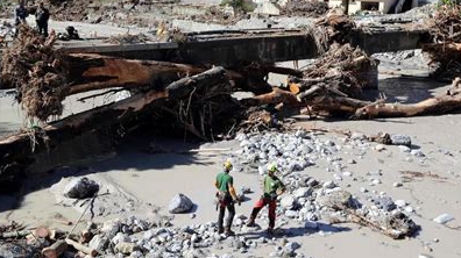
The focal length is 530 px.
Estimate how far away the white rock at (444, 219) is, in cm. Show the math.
Edge pixels: (435, 222), (451, 215)
True size ≈ 32.3 cm
Apparent size = √((451 − 435)² + (222 − 215)²) = 17 px
Distance from the camera = focal length × true size / apparent size = 530 × 32.3 / 17 = 1007.0 cm
